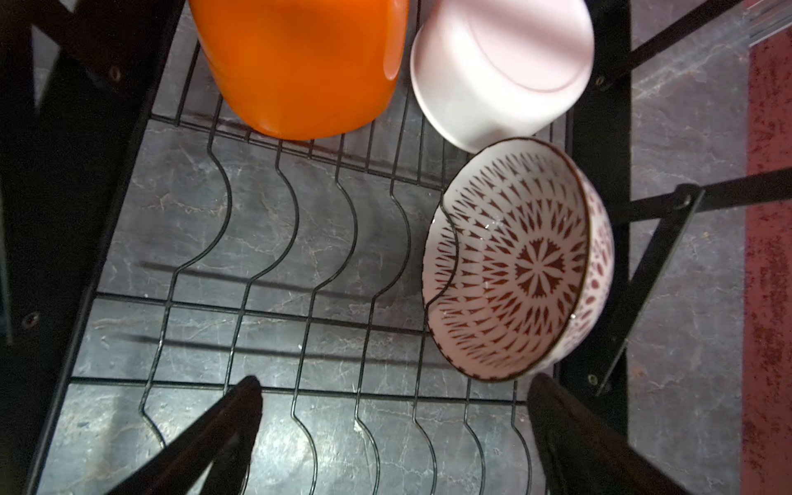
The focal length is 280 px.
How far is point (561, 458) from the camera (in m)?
0.08
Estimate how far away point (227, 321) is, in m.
0.17
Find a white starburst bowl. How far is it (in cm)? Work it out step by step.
Position in the image: (518, 308)
Endpoints: (423, 259), (613, 259)
Apparent span = 613 - 423 = 190 px
Real span ≈ 10.6 cm
Distance = focal length * real span / apparent span = 280 * 10.6 / 190 = 15.6 cm
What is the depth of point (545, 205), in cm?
15.7
